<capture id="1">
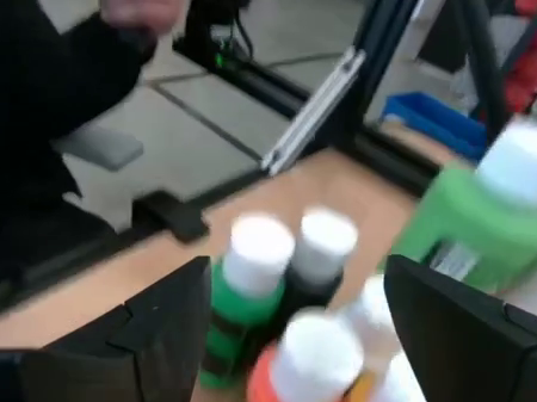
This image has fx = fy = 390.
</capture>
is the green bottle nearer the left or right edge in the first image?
Right.
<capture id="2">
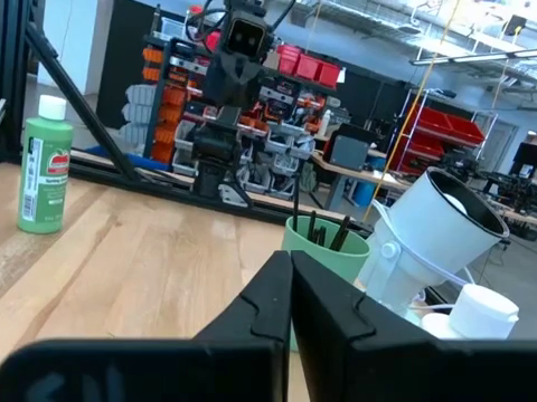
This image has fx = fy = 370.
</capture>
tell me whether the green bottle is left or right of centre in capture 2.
Left.
